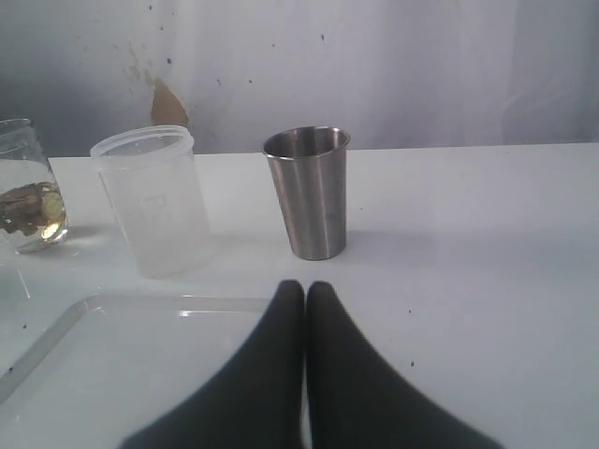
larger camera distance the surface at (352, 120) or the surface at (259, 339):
the surface at (352, 120)
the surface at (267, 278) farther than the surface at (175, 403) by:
130 mm
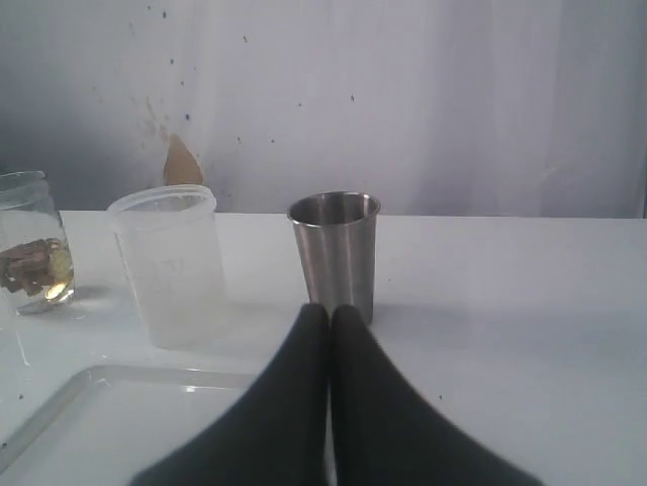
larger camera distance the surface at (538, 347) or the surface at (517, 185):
the surface at (517, 185)
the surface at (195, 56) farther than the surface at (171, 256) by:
399 mm
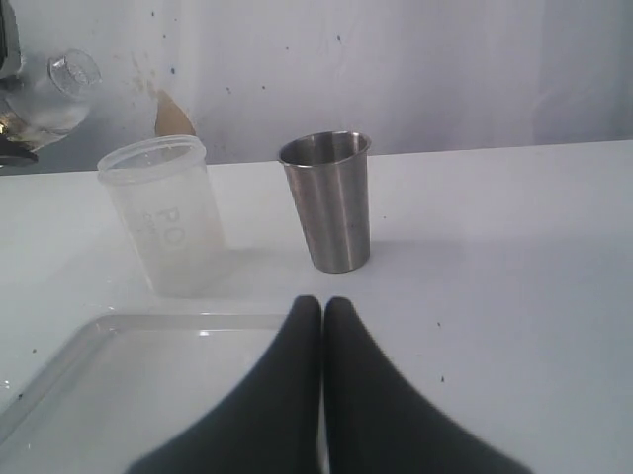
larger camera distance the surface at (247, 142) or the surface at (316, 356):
the surface at (247, 142)
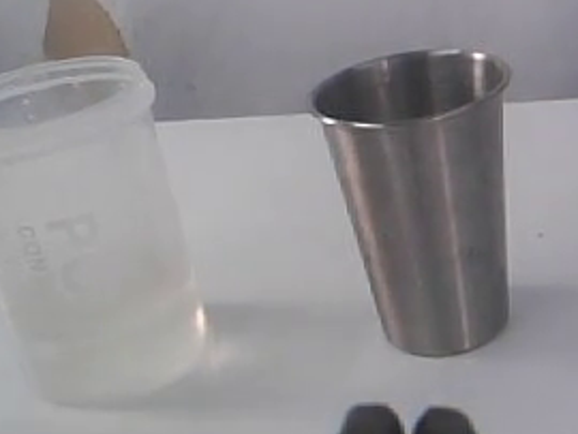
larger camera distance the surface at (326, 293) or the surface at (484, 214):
the surface at (326, 293)
